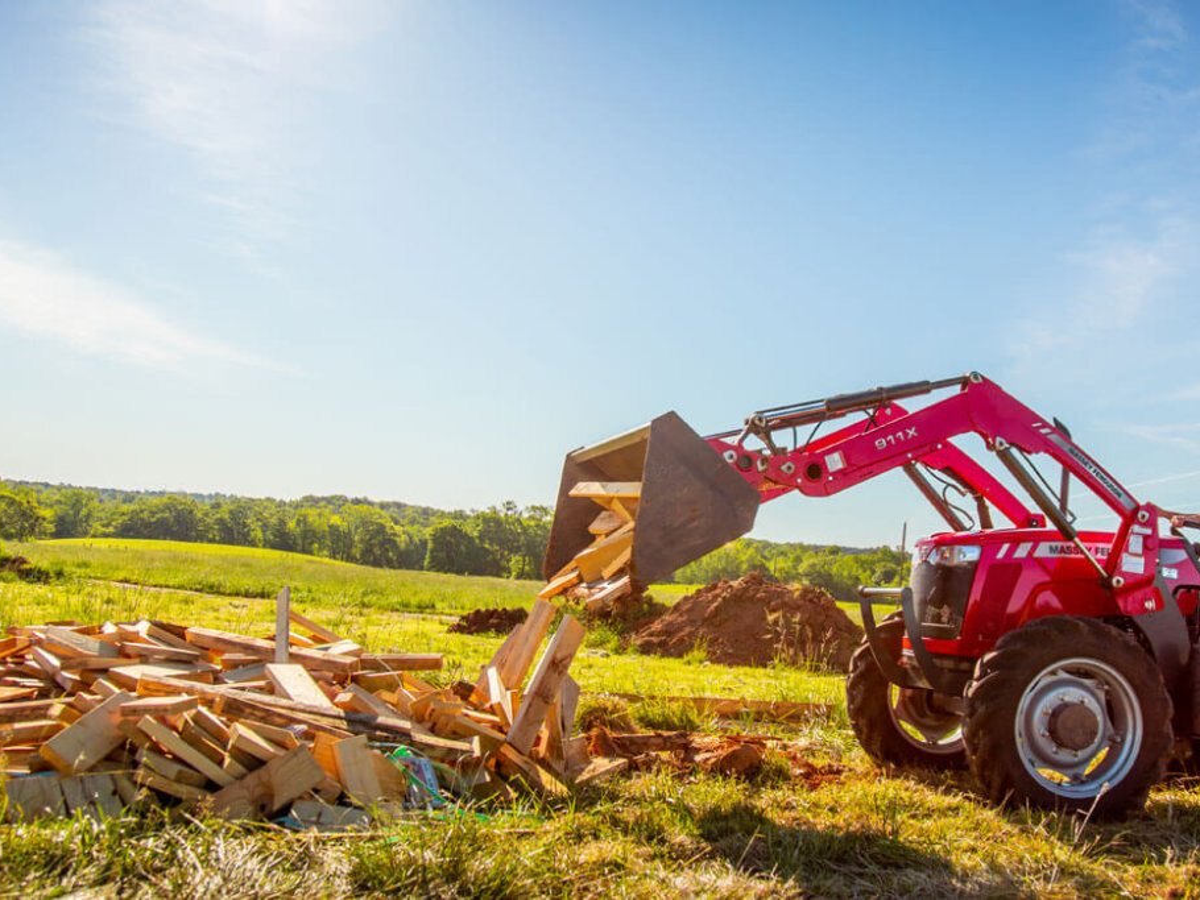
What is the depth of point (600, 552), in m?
5.96
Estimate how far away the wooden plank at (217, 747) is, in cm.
535.2
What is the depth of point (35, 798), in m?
4.71
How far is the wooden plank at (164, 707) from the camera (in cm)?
558.6
